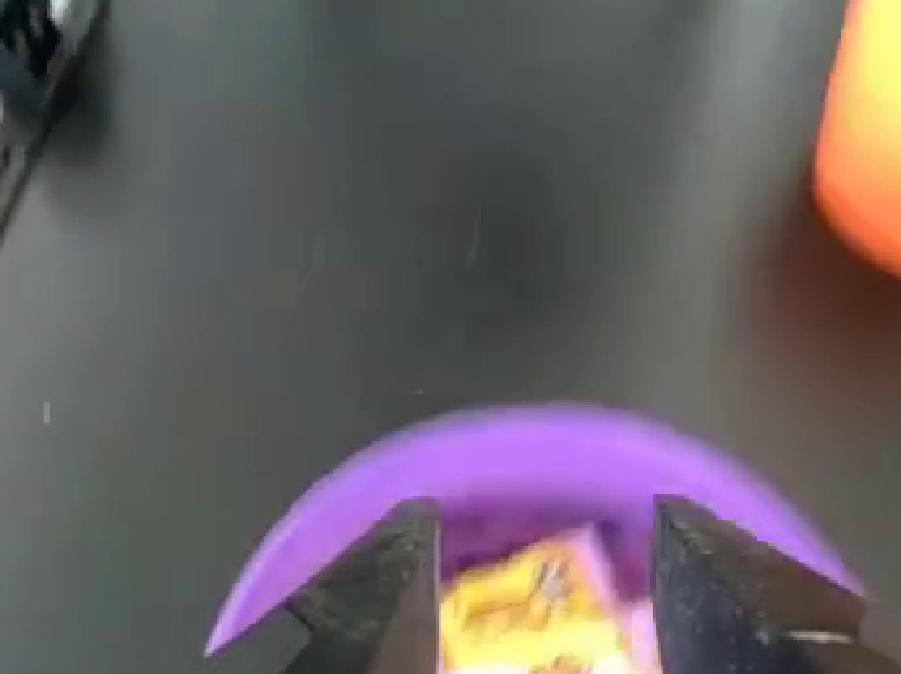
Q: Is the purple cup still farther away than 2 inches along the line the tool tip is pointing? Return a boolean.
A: True
